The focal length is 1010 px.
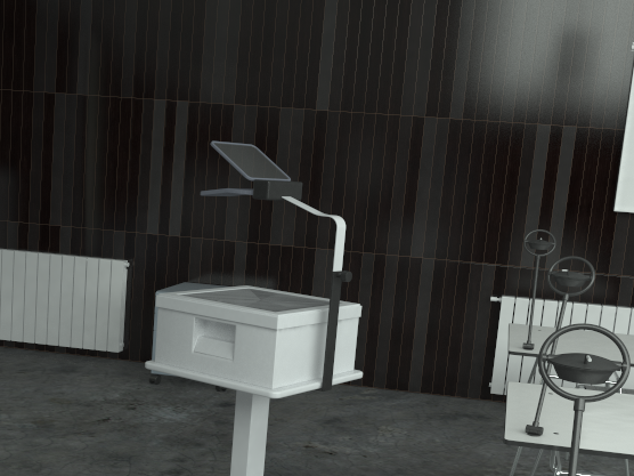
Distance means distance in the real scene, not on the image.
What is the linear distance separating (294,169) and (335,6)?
1045mm

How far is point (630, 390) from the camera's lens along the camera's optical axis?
5054mm

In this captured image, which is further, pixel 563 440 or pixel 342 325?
pixel 342 325

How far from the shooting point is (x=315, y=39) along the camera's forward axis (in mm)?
6483

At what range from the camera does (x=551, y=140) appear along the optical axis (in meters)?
6.22

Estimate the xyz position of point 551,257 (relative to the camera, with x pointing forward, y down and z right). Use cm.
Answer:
(626, 12, 145)

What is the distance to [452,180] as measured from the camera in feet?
20.8

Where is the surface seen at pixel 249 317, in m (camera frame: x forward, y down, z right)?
(3.41, 0.27, -0.23)

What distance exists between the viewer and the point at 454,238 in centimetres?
637

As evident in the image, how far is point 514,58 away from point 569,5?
1.45 feet

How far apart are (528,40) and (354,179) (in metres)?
1.36

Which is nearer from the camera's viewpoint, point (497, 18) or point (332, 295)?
point (332, 295)

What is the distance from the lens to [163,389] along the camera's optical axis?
611 cm

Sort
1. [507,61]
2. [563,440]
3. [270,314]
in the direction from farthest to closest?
[507,61] → [270,314] → [563,440]

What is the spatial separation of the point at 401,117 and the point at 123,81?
1850 millimetres

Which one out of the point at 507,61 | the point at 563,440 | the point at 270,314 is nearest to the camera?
the point at 563,440

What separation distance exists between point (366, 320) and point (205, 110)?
5.62 ft

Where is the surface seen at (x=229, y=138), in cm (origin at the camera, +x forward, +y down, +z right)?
(662, -64, -56)

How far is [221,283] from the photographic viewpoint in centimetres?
669

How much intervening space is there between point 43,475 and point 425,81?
11.1ft

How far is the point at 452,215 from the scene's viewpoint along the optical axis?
6.36 metres

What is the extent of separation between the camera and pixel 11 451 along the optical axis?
4680 mm

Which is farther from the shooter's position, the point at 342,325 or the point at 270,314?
the point at 342,325
